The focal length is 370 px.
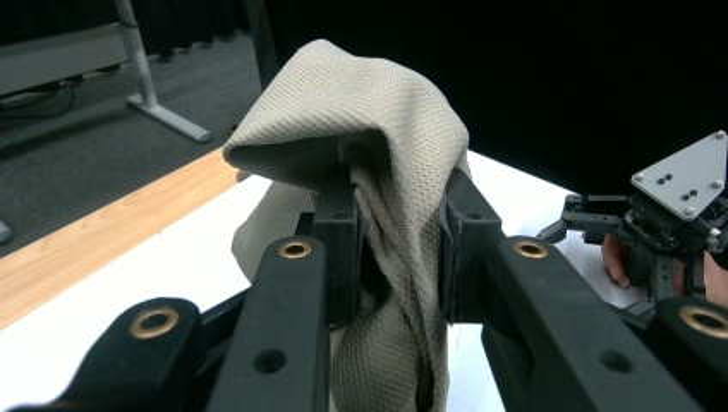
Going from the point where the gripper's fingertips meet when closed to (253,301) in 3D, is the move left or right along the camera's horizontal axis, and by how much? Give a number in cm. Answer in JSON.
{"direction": "left", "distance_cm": 2.3}

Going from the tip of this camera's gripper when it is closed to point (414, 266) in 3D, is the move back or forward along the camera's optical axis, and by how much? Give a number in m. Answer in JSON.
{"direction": "back", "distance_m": 0.023}

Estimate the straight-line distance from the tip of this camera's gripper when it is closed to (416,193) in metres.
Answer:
0.02

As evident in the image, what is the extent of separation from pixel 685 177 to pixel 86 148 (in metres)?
1.87

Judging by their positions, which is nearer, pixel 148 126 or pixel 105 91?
pixel 148 126

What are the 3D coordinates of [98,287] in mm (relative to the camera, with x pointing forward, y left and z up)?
(337, 242, -74)

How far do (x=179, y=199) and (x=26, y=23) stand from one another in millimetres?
1873

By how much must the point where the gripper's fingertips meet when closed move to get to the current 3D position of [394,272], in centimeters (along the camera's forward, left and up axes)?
(-1.9, -0.2, -2.0)

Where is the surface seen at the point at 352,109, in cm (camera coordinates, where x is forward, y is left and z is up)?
(8.8, 0.3, 2.3)

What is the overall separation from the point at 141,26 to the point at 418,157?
252.2 centimetres

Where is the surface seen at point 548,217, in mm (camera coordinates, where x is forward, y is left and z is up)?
(488, -242, -14)

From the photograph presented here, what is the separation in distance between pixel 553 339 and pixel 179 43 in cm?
271.4

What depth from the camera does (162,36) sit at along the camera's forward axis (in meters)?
2.17

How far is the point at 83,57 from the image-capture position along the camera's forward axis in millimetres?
1456

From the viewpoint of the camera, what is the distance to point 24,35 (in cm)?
162.5

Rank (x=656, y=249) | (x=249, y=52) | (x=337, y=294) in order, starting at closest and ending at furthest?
(x=337, y=294)
(x=656, y=249)
(x=249, y=52)

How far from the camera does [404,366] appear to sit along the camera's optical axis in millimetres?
93

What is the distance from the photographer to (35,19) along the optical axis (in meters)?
1.63

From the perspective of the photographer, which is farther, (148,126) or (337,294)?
(148,126)

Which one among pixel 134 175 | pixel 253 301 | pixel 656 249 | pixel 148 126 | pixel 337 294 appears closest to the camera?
pixel 253 301

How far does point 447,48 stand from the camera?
2.938 ft

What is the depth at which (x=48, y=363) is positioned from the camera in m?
0.28

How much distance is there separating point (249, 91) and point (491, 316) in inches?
85.38

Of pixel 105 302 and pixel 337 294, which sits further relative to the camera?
pixel 105 302

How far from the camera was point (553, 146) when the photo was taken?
802 mm

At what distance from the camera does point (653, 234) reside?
0.33 m

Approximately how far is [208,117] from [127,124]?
1.141 ft
